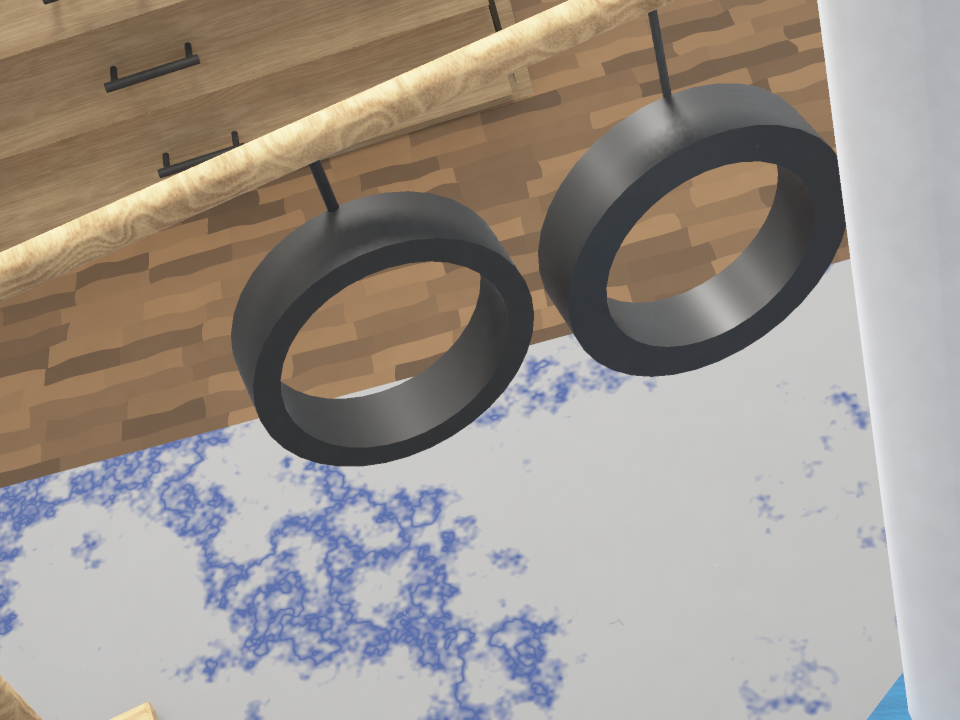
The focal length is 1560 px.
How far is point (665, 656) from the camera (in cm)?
69.9
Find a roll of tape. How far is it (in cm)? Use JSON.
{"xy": [341, 263], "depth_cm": 45.4}
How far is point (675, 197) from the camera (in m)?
1.750
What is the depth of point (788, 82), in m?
1.827
